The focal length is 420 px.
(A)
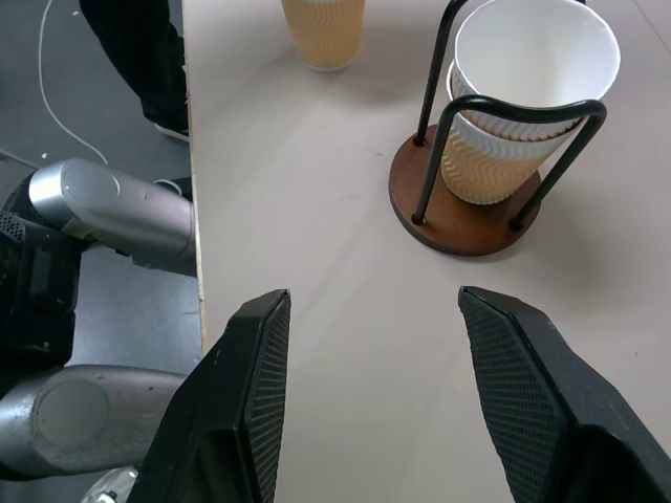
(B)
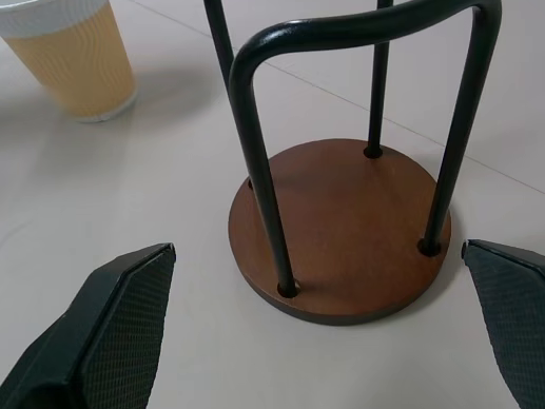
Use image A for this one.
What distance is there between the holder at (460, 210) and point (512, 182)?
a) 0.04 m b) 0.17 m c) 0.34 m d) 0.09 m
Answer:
a
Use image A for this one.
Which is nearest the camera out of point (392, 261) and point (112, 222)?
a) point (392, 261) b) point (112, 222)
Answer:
a
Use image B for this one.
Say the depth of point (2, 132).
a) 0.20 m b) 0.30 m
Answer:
b
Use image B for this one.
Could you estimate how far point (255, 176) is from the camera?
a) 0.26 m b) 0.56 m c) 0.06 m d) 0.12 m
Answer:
d
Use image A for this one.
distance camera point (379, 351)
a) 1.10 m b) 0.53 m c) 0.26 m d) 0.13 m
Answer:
c
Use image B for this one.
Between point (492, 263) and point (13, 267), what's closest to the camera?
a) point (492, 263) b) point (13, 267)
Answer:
a
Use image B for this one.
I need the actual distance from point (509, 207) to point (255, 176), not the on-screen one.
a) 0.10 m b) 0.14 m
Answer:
b
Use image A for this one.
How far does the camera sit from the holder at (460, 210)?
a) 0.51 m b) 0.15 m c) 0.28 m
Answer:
c
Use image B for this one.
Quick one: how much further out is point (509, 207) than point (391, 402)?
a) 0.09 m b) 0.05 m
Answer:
b
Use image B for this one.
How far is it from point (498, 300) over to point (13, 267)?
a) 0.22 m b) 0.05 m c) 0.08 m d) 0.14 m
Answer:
a
